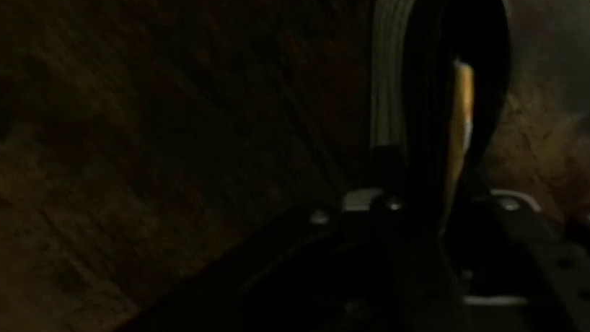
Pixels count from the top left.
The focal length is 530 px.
Question: the depth at the spot at pixel (176,206)? Answer in centimetres. Round it. Answer in a sentence.
Answer: The photo places the spot at pixel (176,206) at a depth of 25cm.

Question: Of the spot at pixel (154,273) and the spot at pixel (587,299), which has the smaller depth? Answer in a sentence.
Answer: In this photo, of the spot at pixel (154,273) and the spot at pixel (587,299), the one closer to the camera is the spot at pixel (587,299).

Question: What's the range from the camera to the spot at pixel (130,110)? Answer in centimetres. Round it. Answer in a sentence.
Answer: The spot at pixel (130,110) sits 23cm from the camera.

